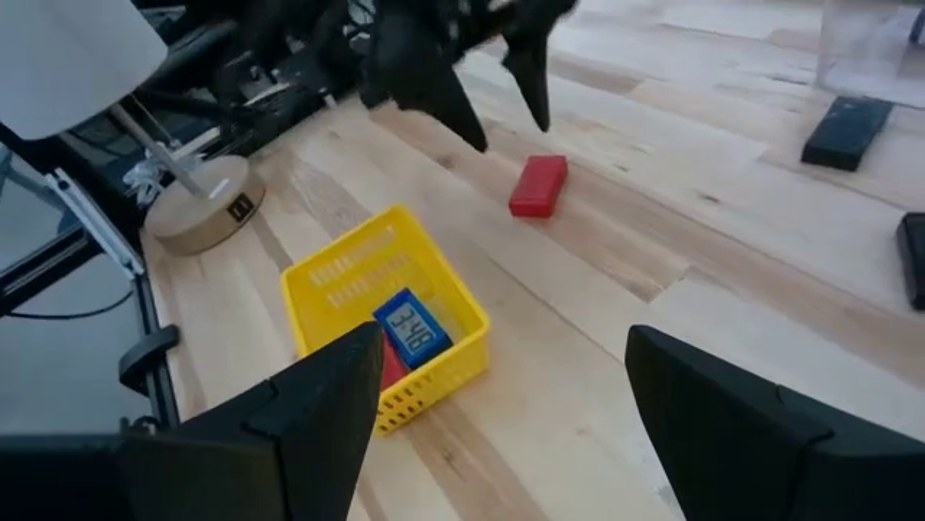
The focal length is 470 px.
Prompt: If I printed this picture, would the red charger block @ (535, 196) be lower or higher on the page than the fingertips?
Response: higher

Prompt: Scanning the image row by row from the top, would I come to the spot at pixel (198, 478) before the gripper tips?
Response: no

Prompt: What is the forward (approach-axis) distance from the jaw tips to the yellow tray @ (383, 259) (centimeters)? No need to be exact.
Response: 27 centimetres

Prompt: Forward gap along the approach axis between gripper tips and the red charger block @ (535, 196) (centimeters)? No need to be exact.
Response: 29 centimetres

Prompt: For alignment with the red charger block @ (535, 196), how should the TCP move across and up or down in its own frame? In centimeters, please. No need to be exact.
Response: 5 centimetres right, 3 centimetres down

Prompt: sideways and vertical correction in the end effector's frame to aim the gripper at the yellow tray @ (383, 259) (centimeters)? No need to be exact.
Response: 8 centimetres left, 8 centimetres down

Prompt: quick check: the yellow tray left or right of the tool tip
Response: left

